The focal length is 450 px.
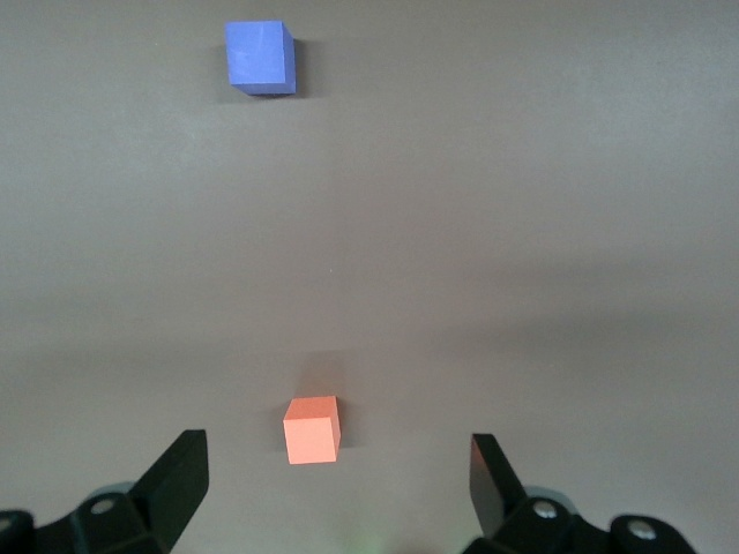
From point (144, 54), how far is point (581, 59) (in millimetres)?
508

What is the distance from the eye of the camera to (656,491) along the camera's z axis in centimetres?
63.9

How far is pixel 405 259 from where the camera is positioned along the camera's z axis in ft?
1.865

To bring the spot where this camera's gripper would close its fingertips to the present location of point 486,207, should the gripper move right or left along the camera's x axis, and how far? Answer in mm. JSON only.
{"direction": "right", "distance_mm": 152}

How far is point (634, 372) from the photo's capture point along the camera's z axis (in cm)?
59.8

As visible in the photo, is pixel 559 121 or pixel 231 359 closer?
pixel 559 121

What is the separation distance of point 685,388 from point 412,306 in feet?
1.280

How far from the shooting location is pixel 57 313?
0.592 meters

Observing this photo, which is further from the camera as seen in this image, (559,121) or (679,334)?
(679,334)

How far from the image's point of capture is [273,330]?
0.593 m

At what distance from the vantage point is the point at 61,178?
1.810 feet

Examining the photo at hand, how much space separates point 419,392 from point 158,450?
15.11 inches

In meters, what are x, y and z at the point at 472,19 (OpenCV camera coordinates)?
(0.114, -0.296, 0.504)

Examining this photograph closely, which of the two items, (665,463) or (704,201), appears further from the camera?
(665,463)

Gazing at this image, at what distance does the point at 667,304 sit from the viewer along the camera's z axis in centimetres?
57.6

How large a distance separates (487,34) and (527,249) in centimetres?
25.8

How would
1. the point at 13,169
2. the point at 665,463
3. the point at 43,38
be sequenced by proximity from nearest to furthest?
the point at 43,38 → the point at 13,169 → the point at 665,463

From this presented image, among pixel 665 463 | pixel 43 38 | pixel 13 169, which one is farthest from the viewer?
pixel 665 463

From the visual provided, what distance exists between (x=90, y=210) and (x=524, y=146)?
1.787 ft

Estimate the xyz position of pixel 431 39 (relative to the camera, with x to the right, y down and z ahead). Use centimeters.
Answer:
(6.7, -27.4, 51.0)

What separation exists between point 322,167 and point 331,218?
6.3 centimetres

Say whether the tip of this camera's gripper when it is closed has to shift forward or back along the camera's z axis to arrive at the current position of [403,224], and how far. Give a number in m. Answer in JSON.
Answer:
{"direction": "forward", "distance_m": 0.394}

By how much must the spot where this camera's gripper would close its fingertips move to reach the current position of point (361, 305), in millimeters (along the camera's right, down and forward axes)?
(-3, -25, 419)

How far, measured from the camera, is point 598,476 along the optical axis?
635 millimetres

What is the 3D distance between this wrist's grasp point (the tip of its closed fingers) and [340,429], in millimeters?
485

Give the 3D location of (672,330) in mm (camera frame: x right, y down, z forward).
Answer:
(396, 68, 584)

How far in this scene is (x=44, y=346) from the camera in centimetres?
60.3
